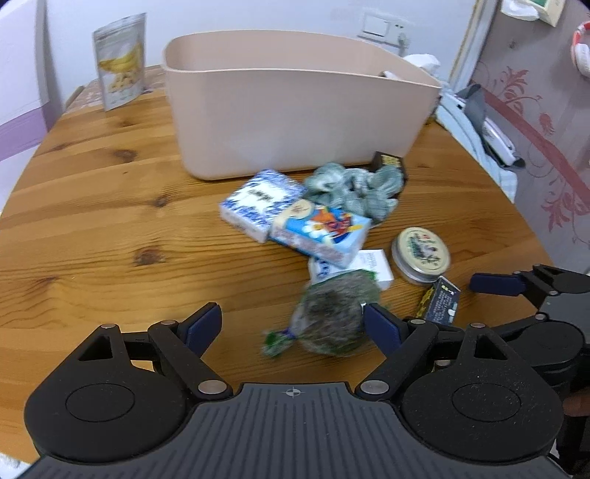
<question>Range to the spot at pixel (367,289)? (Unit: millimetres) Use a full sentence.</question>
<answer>The spot at pixel (367,289) has a depth from the camera of 159 millimetres.</answer>
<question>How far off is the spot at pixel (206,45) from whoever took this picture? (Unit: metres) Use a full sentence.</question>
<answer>The z-distance from the camera to the spot at pixel (206,45) is 0.283 metres.</answer>
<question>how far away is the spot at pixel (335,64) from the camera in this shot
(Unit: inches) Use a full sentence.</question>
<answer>The distance between the lens and the spot at pixel (335,64) is 14.3 inches.</answer>
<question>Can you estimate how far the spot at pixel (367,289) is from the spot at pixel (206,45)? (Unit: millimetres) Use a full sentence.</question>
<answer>The spot at pixel (206,45) and the spot at pixel (367,289) are 352 millimetres apart.</answer>
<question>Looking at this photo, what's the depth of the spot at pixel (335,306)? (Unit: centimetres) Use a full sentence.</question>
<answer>Seen from the camera, the spot at pixel (335,306) lies at a depth of 14.4 centimetres.</answer>
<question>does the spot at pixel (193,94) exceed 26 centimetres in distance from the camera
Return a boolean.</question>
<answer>False</answer>
